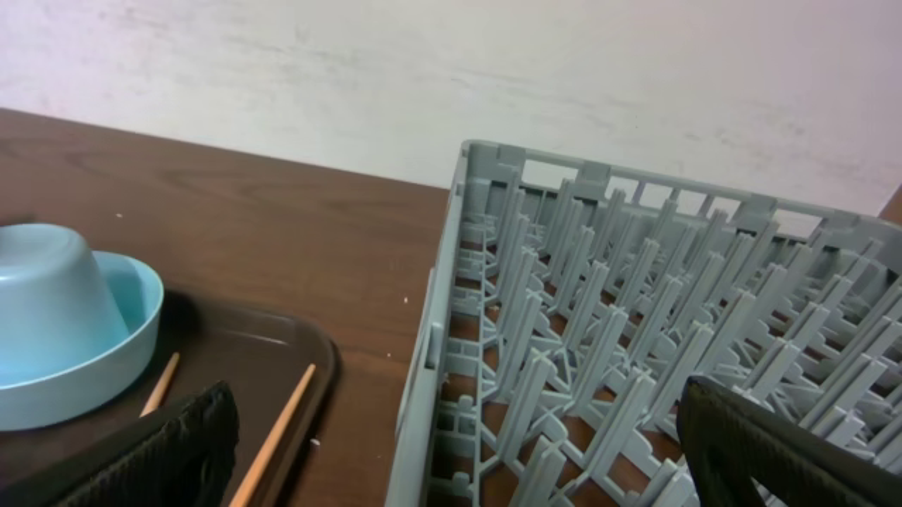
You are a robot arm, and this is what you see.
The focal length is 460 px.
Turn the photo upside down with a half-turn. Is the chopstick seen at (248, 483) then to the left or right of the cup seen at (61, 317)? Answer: left
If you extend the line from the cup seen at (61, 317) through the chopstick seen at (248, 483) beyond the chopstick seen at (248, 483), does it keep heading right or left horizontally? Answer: right
